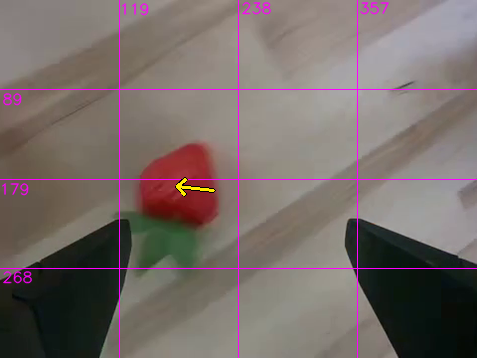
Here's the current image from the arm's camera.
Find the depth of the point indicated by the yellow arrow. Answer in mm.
115 mm.
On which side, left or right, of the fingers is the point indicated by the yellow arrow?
Left.
